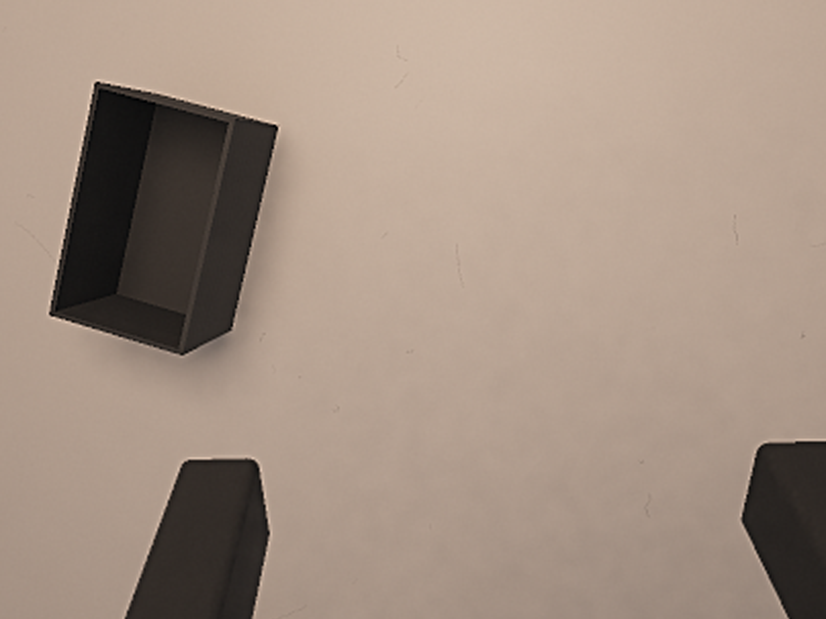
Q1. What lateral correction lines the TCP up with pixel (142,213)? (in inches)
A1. 5.2 in to the left

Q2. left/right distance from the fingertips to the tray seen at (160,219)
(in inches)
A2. 4.9 in to the left

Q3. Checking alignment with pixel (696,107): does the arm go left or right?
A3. right

